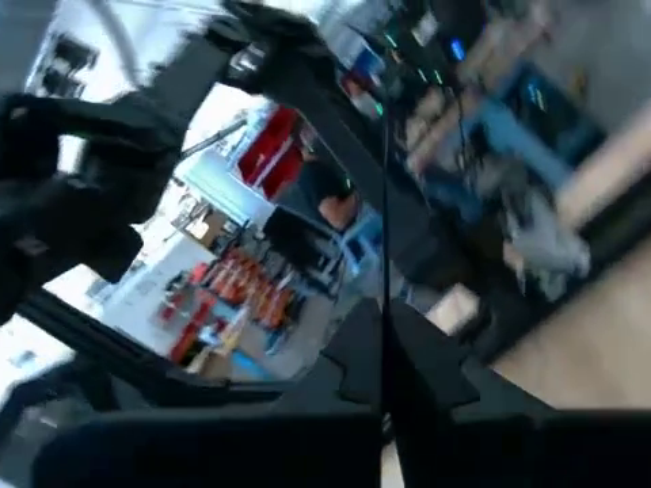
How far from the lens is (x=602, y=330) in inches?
13.49

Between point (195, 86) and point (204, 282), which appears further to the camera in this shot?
point (204, 282)

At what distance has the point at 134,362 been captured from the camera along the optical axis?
532mm

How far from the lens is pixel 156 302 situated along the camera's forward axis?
3642mm

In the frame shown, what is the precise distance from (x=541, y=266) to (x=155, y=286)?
3.620 metres

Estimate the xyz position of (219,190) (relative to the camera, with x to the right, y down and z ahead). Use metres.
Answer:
(-0.863, -0.439, 3.635)

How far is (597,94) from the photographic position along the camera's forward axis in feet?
7.662

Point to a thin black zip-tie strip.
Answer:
[385,195]

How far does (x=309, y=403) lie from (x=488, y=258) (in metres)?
0.393

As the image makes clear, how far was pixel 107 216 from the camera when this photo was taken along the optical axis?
0.930 feet

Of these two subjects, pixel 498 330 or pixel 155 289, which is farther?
pixel 155 289

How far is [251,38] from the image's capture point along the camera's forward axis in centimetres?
43.9

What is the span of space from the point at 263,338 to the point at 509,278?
11.564ft

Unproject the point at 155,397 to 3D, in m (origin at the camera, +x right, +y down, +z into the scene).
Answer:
(-0.200, 0.182, 0.529)

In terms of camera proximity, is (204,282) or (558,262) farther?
(204,282)

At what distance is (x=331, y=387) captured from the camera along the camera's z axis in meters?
0.062

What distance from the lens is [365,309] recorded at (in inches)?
3.62

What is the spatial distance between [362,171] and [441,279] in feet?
0.435
